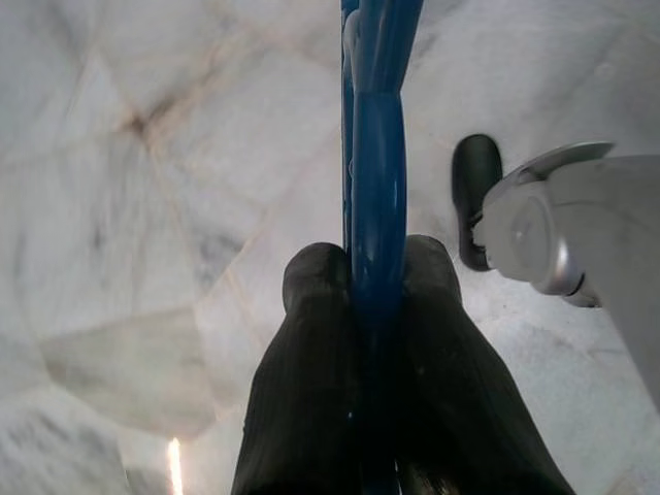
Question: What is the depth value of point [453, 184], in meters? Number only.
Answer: 0.585

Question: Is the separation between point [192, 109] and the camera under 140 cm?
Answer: yes

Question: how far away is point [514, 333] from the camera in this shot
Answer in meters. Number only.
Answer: 0.611

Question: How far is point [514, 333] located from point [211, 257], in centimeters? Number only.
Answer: 48.7

